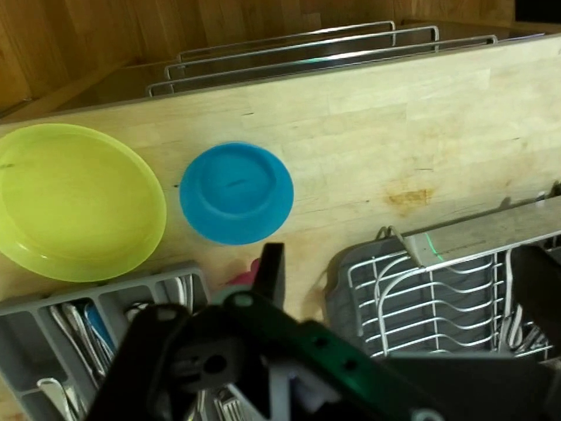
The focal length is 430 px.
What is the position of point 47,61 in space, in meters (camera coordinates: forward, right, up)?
(1.253, -0.642, 0.414)

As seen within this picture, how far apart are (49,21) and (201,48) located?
1.293 ft

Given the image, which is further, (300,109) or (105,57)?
(105,57)

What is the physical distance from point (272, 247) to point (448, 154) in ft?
1.423

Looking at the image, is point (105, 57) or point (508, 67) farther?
point (105, 57)

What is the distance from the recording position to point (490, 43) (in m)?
0.478

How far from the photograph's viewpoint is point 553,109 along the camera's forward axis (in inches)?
19.84

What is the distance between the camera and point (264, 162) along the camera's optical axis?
1.624 ft

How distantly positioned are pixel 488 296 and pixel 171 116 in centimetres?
46.2

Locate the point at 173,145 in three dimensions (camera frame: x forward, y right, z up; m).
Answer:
(0.478, -0.115, 0.071)

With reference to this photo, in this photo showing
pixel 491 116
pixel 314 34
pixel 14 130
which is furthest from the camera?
pixel 314 34

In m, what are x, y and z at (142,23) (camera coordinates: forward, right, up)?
(1.234, -0.380, 0.522)

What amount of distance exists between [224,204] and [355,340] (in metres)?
0.271

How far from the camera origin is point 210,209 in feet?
1.675

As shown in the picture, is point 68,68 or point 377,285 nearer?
point 377,285

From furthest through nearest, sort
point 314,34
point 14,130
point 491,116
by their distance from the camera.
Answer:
1. point 314,34
2. point 491,116
3. point 14,130

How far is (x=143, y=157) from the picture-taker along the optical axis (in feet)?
1.573

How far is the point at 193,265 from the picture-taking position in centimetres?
51.7

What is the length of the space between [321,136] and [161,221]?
0.205 meters

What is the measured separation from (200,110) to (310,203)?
0.168 metres

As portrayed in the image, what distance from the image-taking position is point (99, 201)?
19.44 inches

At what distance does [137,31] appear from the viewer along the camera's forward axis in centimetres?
124.1

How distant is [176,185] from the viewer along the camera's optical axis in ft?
1.634
